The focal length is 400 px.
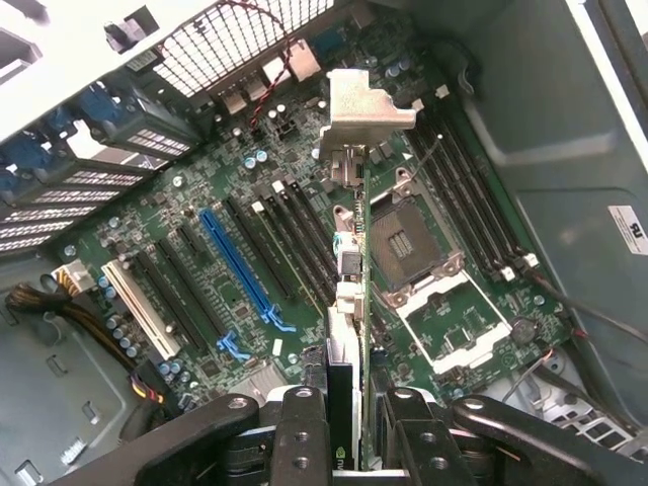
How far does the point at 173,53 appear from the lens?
0.641 feet

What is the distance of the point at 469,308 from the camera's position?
0.321 m

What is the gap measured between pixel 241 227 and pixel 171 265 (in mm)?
62

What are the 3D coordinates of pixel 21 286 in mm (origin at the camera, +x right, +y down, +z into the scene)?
(-187, 24, 245)

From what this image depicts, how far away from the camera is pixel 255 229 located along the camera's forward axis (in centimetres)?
30.5

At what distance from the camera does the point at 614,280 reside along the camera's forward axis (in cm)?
24.6

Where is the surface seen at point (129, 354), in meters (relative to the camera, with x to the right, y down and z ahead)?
(-0.153, 0.084, 0.312)

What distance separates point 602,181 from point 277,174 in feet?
0.670

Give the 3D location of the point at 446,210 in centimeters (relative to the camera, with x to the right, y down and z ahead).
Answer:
(9.6, -3.0, 30.9)

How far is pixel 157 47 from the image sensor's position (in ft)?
0.541

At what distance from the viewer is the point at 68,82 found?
149 millimetres

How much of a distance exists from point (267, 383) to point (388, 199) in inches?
6.80

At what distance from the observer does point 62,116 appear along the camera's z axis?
0.182 meters

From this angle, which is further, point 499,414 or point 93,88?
point 93,88

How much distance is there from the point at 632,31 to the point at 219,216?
0.843 ft

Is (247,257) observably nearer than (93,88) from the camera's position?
No

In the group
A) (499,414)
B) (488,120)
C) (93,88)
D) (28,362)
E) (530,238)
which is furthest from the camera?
(530,238)

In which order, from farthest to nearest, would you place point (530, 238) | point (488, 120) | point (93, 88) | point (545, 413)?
point (545, 413) → point (530, 238) → point (488, 120) → point (93, 88)

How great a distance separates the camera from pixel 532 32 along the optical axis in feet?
0.649

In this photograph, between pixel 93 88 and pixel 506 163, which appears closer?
pixel 93 88

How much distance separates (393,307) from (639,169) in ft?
0.594

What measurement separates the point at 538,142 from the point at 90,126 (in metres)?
0.250

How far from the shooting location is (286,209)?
0.989 ft
